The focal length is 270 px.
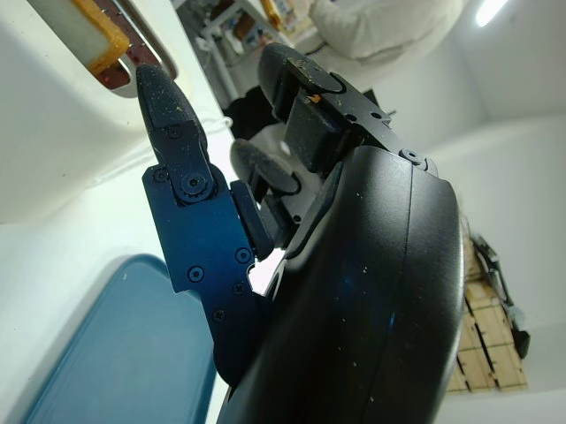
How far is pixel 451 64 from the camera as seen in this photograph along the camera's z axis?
2.991 m

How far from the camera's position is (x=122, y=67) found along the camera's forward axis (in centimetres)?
16.5

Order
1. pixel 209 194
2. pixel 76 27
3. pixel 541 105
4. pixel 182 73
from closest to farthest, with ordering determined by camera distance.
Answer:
pixel 209 194, pixel 76 27, pixel 182 73, pixel 541 105

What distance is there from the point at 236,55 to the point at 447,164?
2544 millimetres

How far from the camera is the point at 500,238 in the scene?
283.2 centimetres

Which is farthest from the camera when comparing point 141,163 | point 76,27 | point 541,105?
point 541,105

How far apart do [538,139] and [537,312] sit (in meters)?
1.859

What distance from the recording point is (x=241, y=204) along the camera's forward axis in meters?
0.080

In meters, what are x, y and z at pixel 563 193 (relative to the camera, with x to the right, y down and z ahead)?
(2.962, -0.136, 2.615)

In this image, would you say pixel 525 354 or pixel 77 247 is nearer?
pixel 77 247

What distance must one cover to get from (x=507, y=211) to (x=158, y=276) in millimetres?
3615

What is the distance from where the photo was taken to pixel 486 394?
2.844m

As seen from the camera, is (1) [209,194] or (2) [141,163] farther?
(2) [141,163]

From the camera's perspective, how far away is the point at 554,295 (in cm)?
273.6

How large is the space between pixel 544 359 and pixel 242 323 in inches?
166.66

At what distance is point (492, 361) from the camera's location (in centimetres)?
283.0

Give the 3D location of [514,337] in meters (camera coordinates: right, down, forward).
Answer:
(2.582, 1.403, 2.774)

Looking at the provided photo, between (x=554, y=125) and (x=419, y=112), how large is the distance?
1295 millimetres

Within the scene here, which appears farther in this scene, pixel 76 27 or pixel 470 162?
pixel 470 162

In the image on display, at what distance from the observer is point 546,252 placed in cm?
271.9

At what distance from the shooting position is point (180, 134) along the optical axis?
0.272 feet

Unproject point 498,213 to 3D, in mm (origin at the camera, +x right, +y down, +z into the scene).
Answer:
(2409, 65, 2817)

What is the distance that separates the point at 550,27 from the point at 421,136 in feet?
4.696
